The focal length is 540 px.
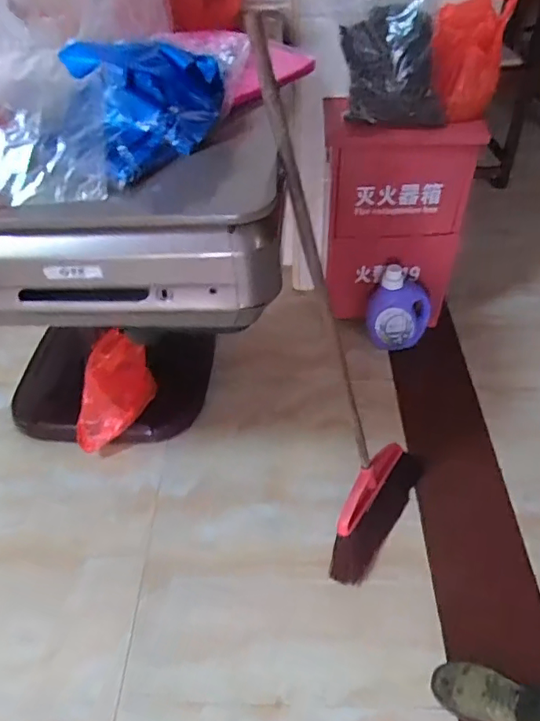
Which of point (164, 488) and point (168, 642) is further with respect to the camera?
point (164, 488)

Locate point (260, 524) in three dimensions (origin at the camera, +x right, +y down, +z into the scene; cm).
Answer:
(-2.2, 37.0, 122.2)

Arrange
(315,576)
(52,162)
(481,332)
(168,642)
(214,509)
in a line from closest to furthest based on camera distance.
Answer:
(52,162)
(168,642)
(315,576)
(214,509)
(481,332)

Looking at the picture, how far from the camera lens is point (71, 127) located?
0.721 meters

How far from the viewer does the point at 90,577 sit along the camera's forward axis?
3.833 ft

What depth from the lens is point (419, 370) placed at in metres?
1.552

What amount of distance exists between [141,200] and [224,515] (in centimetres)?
74.7

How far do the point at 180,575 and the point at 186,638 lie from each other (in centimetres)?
12.5

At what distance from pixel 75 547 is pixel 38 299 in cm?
68.5

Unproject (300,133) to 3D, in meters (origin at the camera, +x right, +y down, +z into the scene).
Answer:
(0.092, -0.690, 1.647)

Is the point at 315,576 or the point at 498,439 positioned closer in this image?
the point at 315,576

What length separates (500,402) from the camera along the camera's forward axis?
148.3 cm

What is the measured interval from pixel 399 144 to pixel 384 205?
0.539ft

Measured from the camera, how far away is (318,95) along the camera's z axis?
4.986 ft

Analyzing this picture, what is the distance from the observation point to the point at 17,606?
112.3 centimetres

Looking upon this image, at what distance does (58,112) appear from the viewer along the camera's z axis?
0.716m

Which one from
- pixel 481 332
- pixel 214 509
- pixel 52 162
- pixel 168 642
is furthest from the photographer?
pixel 481 332

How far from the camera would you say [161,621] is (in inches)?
41.29

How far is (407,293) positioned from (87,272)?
3.366ft

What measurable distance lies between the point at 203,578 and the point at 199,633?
0.108 meters

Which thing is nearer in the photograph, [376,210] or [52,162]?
[52,162]

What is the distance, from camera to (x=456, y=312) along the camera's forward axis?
169.0cm

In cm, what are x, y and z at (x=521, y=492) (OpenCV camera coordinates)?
(61.0, 32.1, 131.1)
